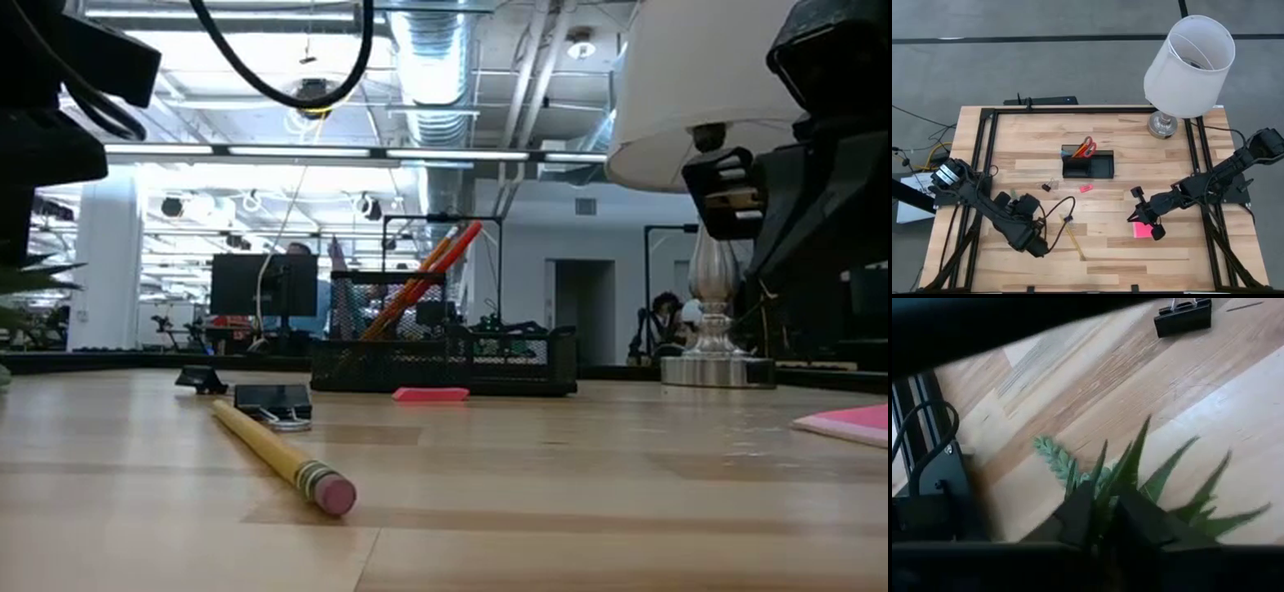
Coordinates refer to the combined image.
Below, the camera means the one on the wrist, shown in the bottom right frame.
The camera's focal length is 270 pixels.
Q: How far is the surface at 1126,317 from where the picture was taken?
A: Roughly 19.7 centimetres.
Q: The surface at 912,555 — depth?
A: Roughly 3.3 centimetres.
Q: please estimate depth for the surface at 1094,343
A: Roughly 20.9 centimetres.
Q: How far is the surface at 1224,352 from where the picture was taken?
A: Roughly 16.2 centimetres.
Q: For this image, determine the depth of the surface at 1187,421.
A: Roughly 17.0 centimetres.
